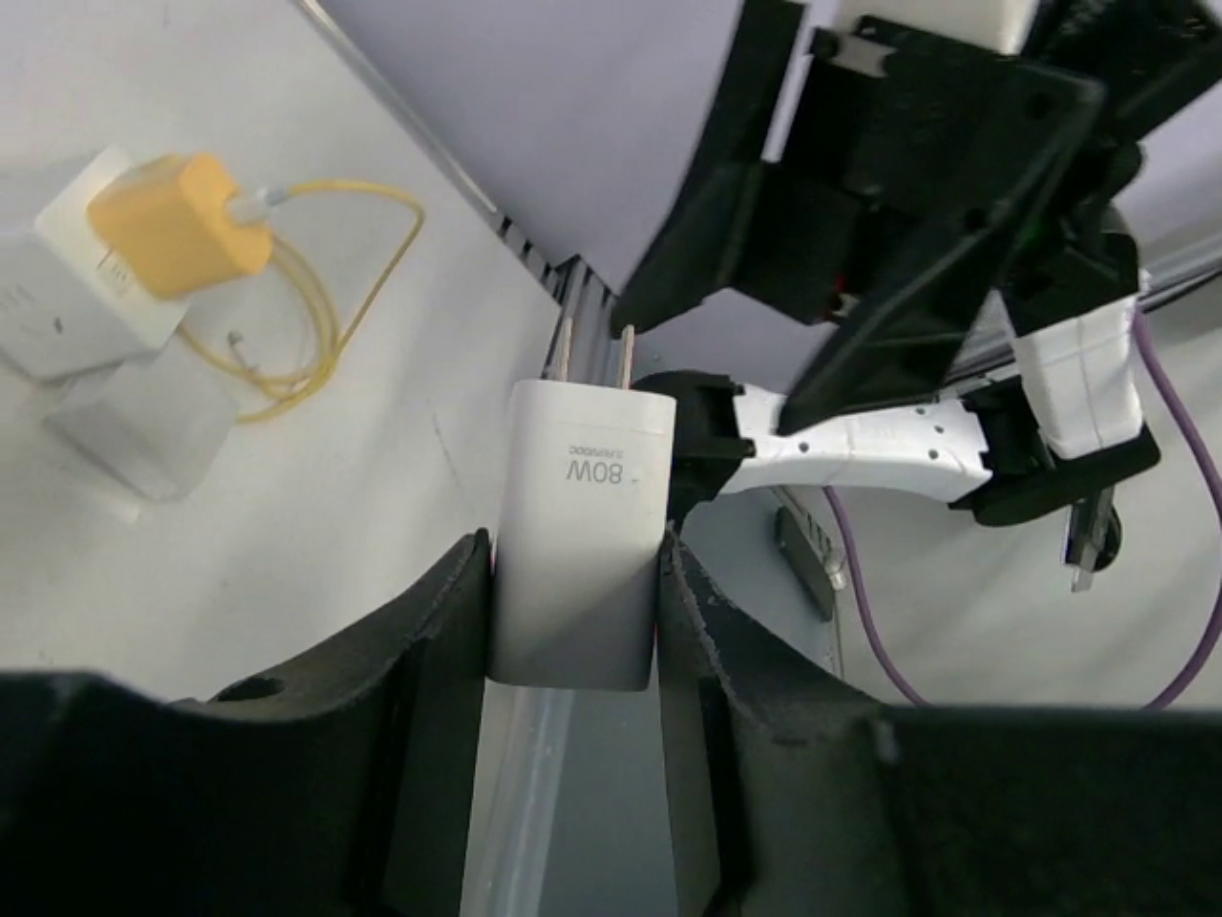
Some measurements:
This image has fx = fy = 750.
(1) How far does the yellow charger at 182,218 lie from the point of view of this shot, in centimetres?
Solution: Roughly 26.1 centimetres from the viewpoint.
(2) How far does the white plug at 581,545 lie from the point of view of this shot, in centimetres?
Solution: Roughly 13.4 centimetres from the viewpoint.
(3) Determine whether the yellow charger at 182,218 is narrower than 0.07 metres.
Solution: Yes.
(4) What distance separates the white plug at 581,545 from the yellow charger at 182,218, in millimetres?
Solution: It comes to 218 millimetres.
